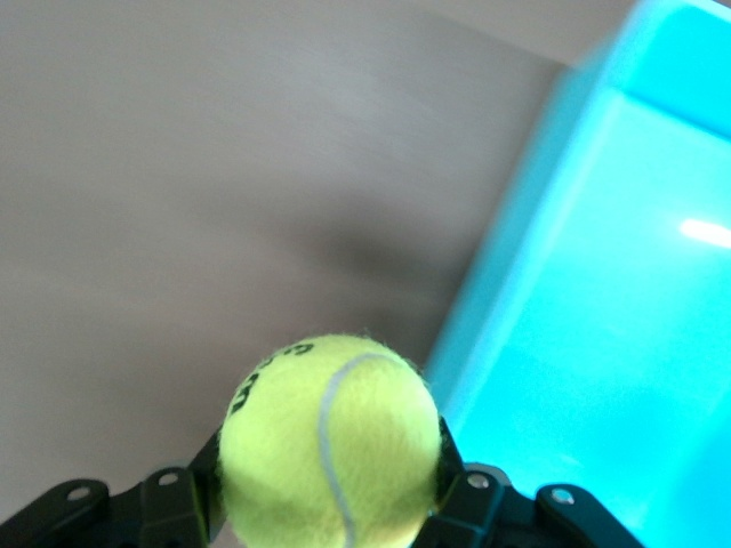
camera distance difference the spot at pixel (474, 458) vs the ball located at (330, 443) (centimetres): 24.9
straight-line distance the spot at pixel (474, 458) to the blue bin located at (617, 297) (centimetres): 16.7
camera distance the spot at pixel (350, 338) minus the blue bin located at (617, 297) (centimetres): -19.0
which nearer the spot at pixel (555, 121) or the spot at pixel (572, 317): spot at pixel (555, 121)
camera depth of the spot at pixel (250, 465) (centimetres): 10.9
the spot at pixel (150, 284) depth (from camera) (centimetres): 32.2
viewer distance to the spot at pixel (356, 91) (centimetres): 28.9
